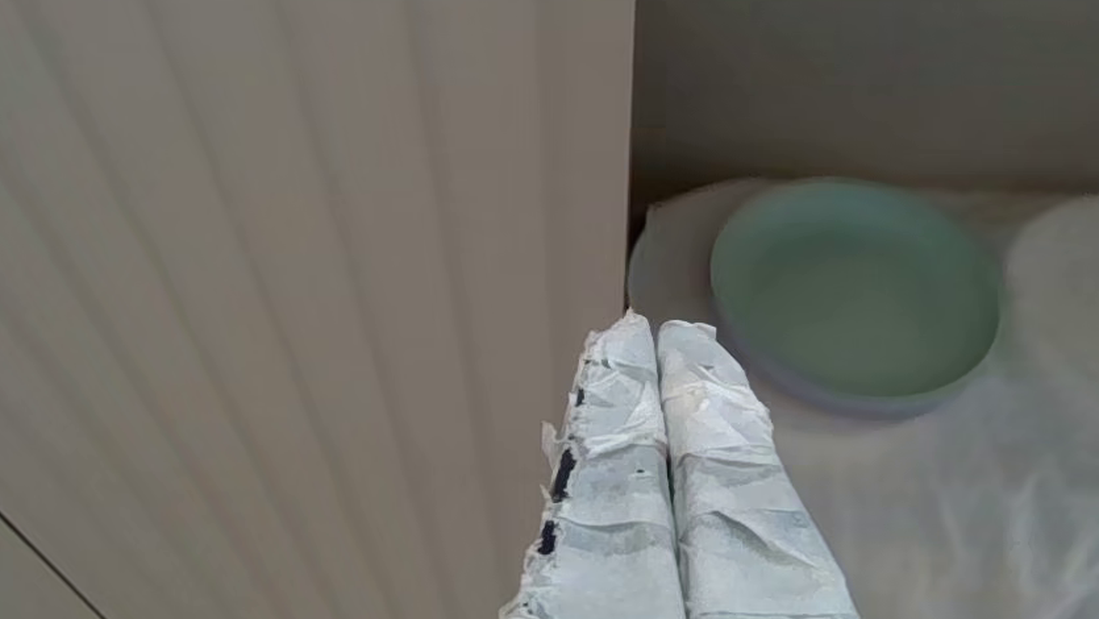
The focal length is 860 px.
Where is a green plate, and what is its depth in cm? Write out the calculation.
Pixel: (853, 281)
Opposite edges: (711, 284), (1000, 308)
Span in the image = √((1000 - 711)² + (308 - 284)²) = 290 px
True span ≈ 19.6 cm
Depth = focal length · true span / span in the image = 860 · 19.6 / 290 = 58.1 cm
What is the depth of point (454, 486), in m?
0.49
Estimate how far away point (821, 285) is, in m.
0.61
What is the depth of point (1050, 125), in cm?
70.2
